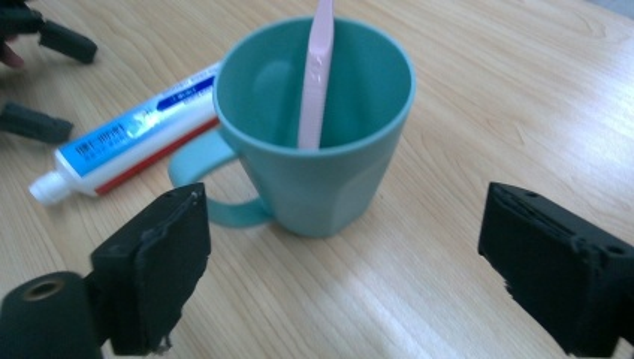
**Less than 70 centimetres from the camera: is that where pixel (38, 99) is? Answer yes or no.**
Yes

**Compute the depth of pixel (483, 17) in camera coordinates.**
32.6 centimetres

**What is the depth value of pixel (79, 187)?**
20.8 centimetres

**If I drew a straight line from pixel (38, 99) to pixel (483, 17), how long would it be?**
42.7 centimetres

**does pixel (349, 247) sit closer to the lens than pixel (429, 147) does
Answer yes or no.**
Yes

